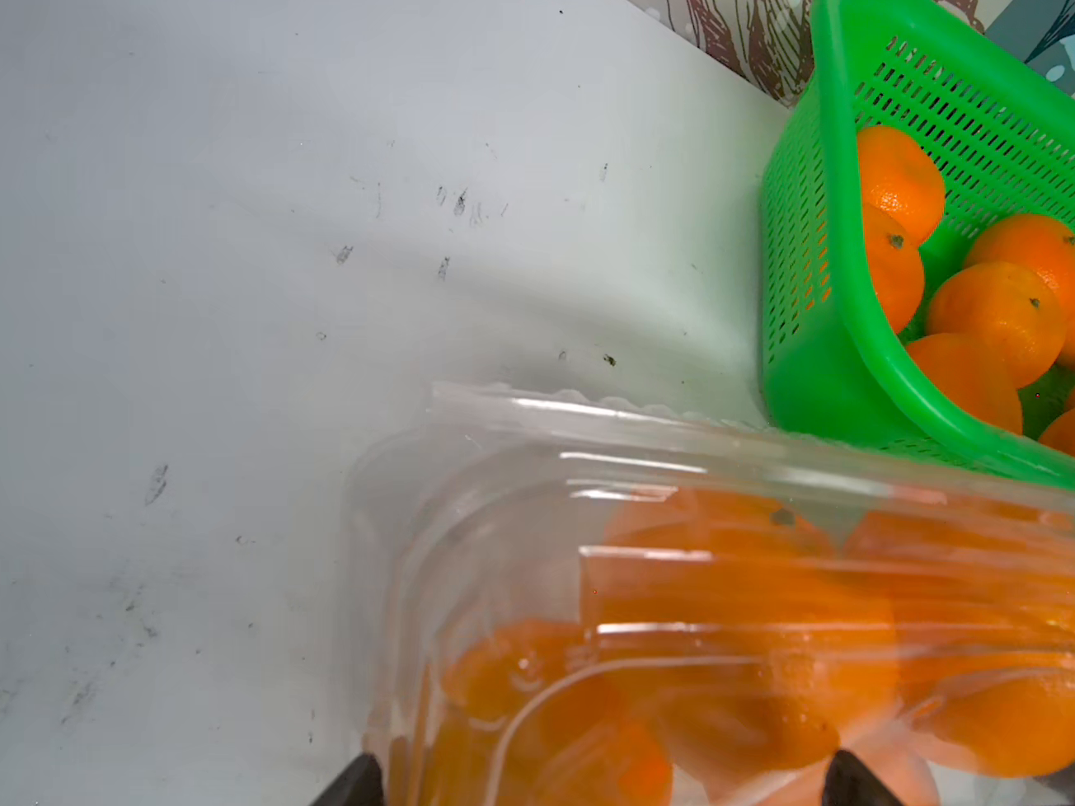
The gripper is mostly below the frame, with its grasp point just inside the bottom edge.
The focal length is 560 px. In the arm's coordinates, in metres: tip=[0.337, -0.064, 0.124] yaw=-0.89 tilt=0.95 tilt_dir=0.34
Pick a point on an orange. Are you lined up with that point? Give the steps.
Orange: pixel (992, 302)
Where the gripper would land if lowered vertically: (463, 747)
Gap right in the image ≈ 0.269 m
Gap up in the image ≈ 0.212 m
Image right, in the arm's axes = (cos(yaw), sin(yaw)) = (cos(-0.89), sin(-0.89)) = (0.629, -0.777)
Image up, in the arm's axes = (-sin(yaw), cos(yaw)) = (0.777, 0.629)
Move = gap right · image right + gap up · image up = 0.269 · (0.629, -0.777) + 0.212 · (0.777, 0.629) = (0.334, -0.076) m
Target = tip + move = (0.337, -0.064) + (0.334, -0.076) = (0.671, -0.140) m
Length of the move = √(0.334² + (-0.076)²) = 0.343 m
Lined up (within 0.02 m)? 0.343 ≥ 0.02, so no
